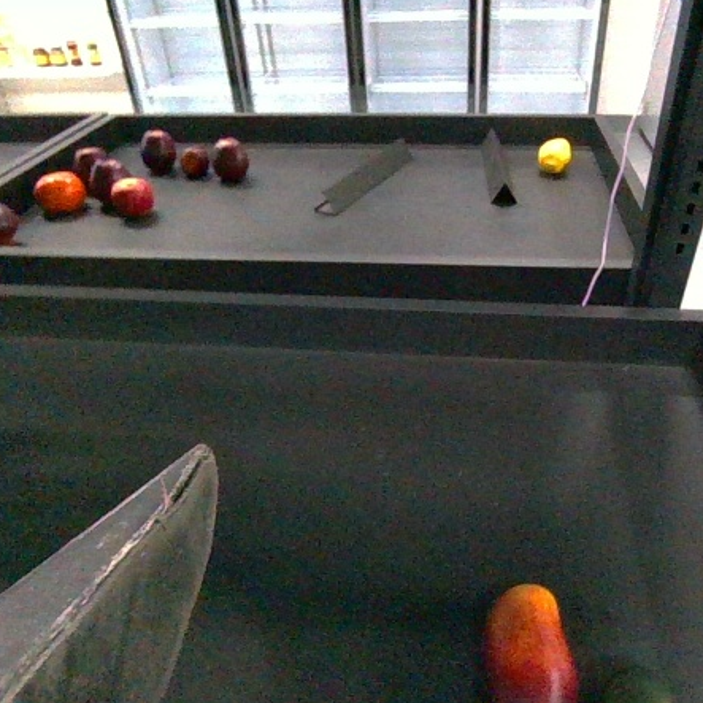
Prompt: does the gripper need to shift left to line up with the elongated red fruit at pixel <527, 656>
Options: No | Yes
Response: No

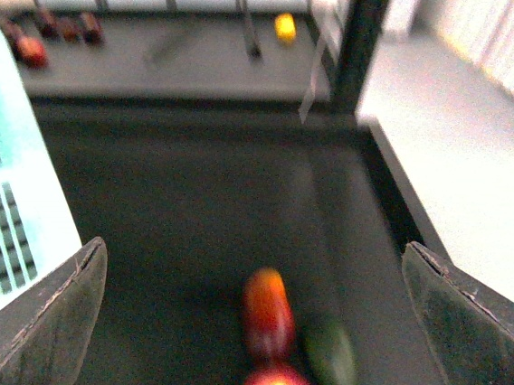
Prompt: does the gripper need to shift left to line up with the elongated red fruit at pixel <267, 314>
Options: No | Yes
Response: No

